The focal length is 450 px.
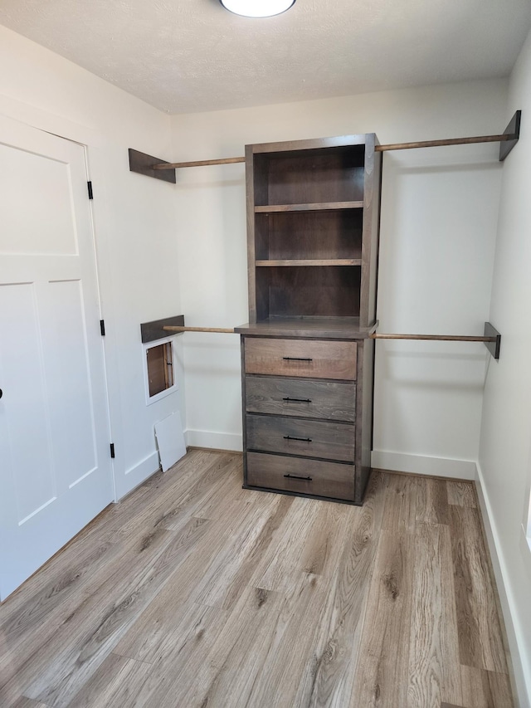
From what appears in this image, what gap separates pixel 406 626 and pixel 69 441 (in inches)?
68.1

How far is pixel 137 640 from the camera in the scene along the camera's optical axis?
1.69 m

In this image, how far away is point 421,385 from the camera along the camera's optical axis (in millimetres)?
2852

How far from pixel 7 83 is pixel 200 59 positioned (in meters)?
0.85

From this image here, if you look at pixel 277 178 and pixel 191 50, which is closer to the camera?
pixel 191 50

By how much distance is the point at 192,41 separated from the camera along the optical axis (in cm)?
196

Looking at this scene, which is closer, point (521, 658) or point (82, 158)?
point (521, 658)

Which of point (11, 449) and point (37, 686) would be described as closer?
point (37, 686)

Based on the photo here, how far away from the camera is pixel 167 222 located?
10.1 feet

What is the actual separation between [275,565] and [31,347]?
149 centimetres

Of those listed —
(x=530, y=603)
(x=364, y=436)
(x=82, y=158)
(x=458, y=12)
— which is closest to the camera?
(x=530, y=603)

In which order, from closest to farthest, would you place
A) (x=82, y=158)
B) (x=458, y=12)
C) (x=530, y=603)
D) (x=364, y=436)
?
(x=530, y=603), (x=458, y=12), (x=82, y=158), (x=364, y=436)

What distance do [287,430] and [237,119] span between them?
200 cm

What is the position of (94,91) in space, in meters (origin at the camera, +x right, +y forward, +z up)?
(-0.88, 2.34, 1.35)

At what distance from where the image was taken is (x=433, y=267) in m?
2.71

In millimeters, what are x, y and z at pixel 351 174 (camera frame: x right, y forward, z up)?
(519, 2738, 1083)

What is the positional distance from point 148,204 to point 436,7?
1.82m

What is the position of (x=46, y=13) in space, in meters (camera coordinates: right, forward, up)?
(-0.83, 1.73, 1.30)

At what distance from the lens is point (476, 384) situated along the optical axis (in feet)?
8.99

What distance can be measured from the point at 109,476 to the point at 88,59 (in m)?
2.15

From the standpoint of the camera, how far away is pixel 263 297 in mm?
2895

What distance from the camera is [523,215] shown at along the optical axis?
1.87 m

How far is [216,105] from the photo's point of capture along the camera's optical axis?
9.34 ft
